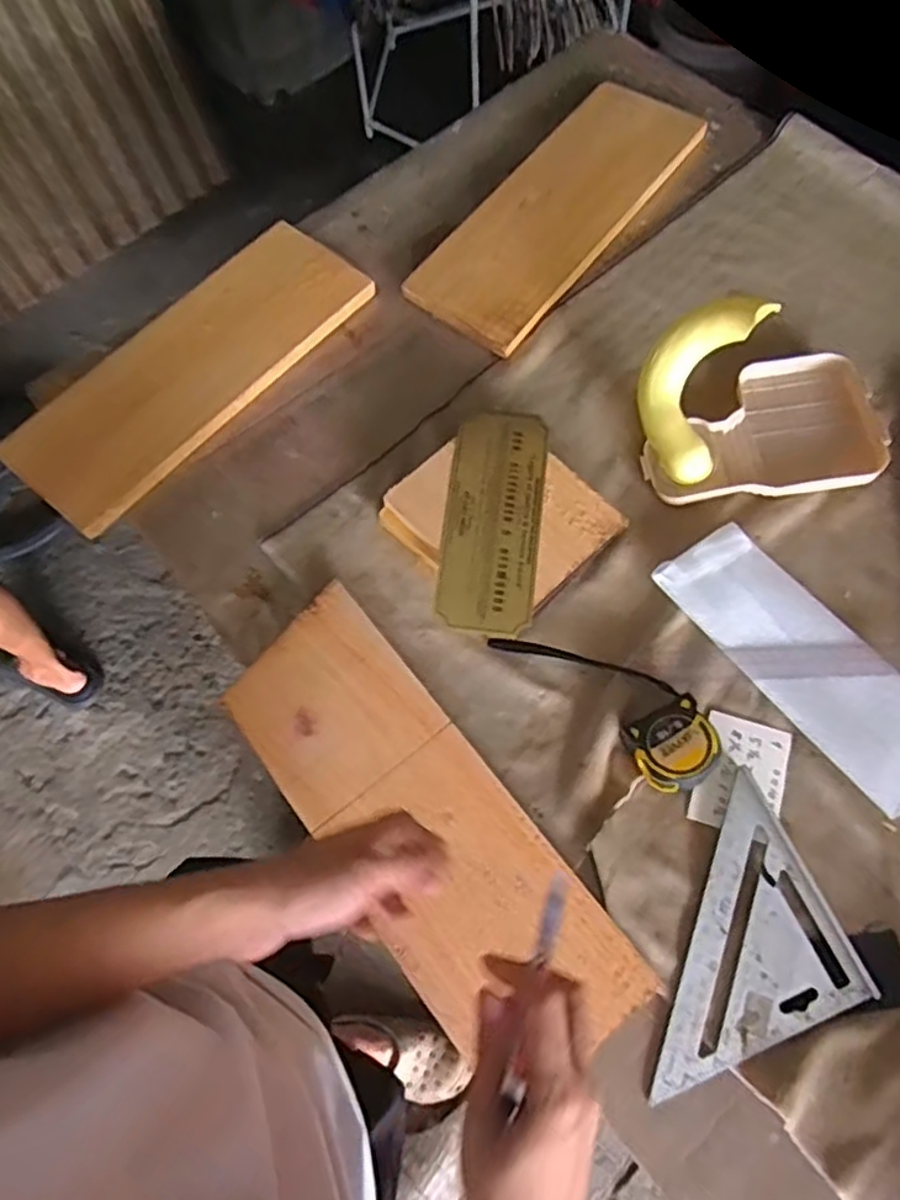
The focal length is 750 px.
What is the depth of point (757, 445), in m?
0.730
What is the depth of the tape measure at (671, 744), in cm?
62.1
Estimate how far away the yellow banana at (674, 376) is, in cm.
69.9
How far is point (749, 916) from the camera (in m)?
0.570
